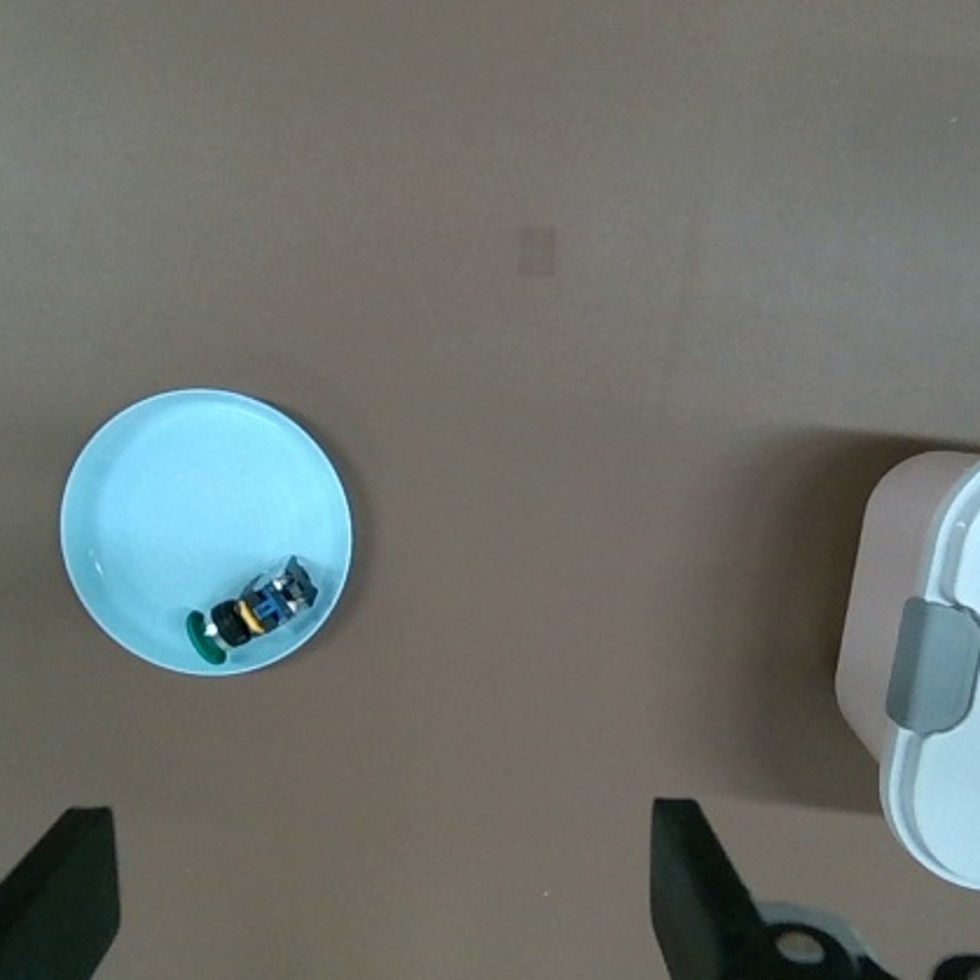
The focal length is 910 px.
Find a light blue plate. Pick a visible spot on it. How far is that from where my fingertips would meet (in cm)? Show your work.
Where the fingertips would meet: pixel (390, 820), depth ≈ 16.4 cm
Light blue plate: pixel (197, 490), depth ≈ 58.4 cm
Forward = object depth − fingertip depth = 58.4 − 16.4 = 42.0 cm
Right of the fingertips ≈ -15.0 cm
Down from the fingertips ≈ -5.4 cm
Straight-line distance = √(forward² + right² + down²) = √(42.0² + (-15.0)² + (-5.4)²) = 44.9 cm
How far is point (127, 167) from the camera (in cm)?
55.4
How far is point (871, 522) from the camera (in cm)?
55.9
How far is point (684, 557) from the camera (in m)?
0.587
